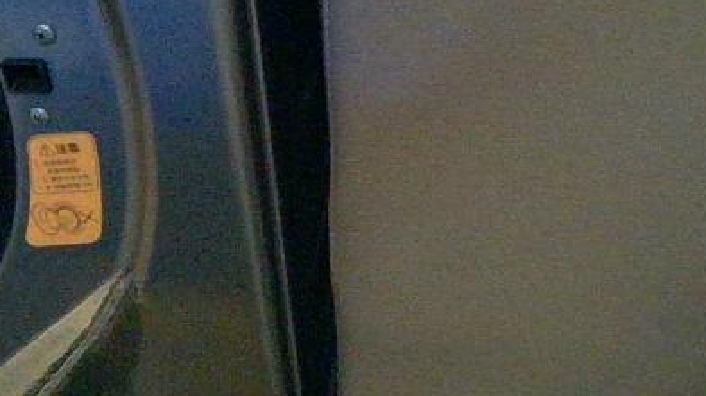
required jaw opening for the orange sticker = 0.035 meters
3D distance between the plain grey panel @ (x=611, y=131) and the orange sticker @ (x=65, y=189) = 0.238 meters
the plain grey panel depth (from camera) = 0.298 meters
